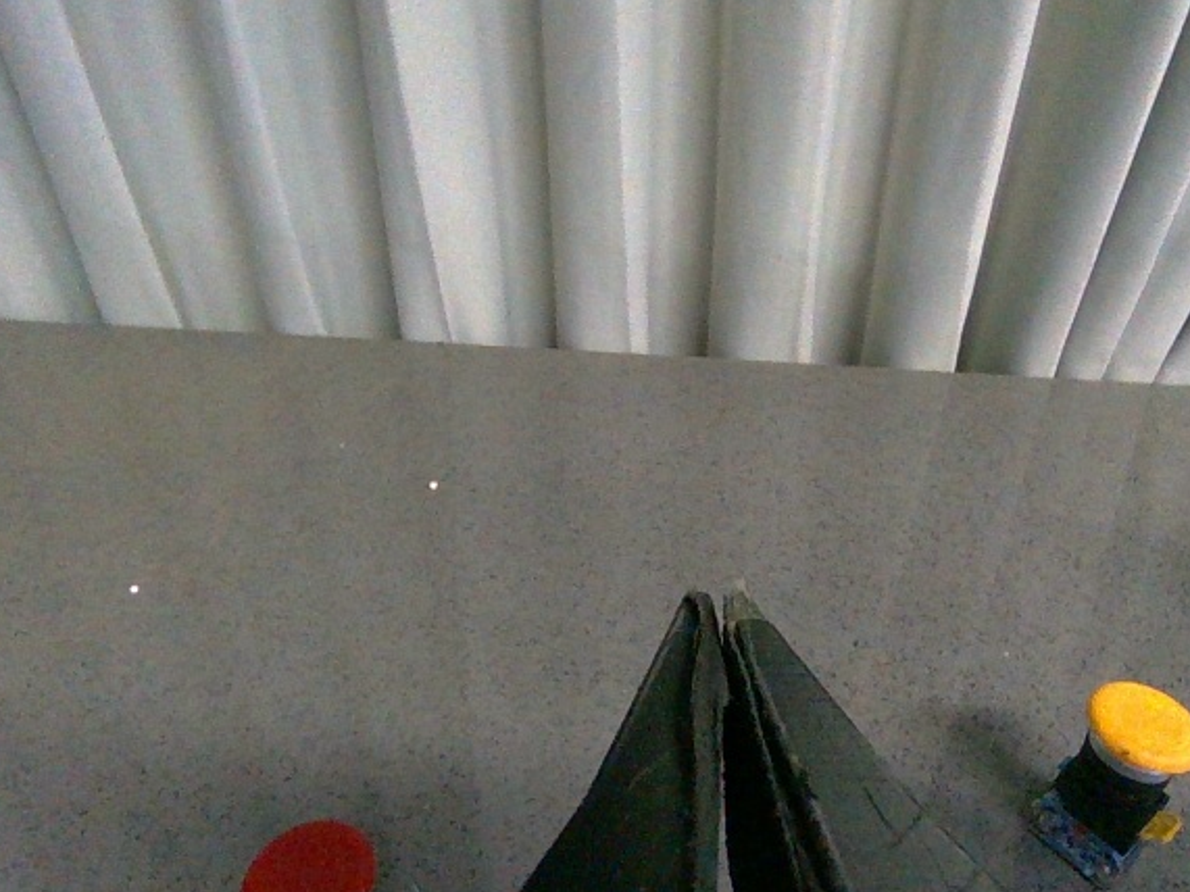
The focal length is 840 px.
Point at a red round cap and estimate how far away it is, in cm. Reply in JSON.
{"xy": [309, 880], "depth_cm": 22.7}
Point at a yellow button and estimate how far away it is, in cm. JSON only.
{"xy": [1143, 724], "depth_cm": 28.8}
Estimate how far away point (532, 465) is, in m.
0.57
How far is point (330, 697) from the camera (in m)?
0.39
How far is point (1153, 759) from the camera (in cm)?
27.7
